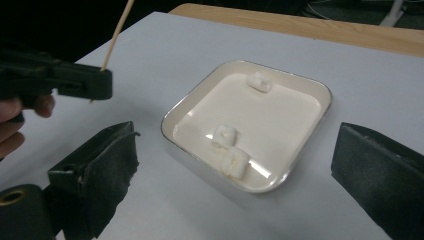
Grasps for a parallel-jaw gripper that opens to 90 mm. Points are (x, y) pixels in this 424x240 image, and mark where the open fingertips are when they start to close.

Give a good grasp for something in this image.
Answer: [[288, 137], [322, 151]]

